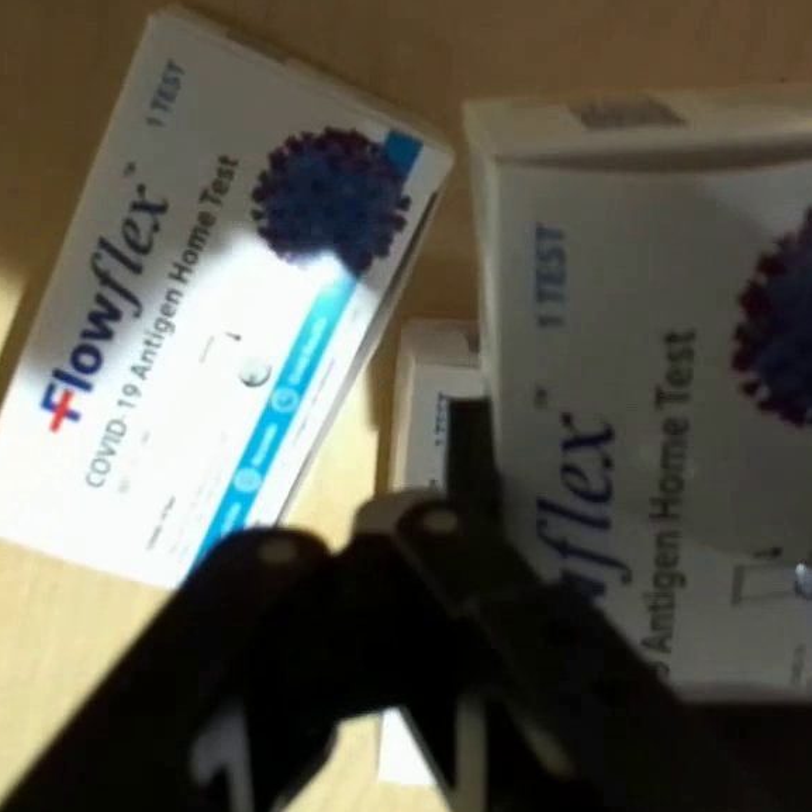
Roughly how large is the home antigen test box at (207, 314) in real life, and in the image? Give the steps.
True size ≈ 12.2 cm
Edge pixels: (102, 569), (308, 71)
Size in the image = √((308 − 102)² + (569 − 71)²) = 539 px
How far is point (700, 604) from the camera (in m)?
0.158
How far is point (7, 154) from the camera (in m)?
0.230
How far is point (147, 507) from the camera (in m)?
0.233
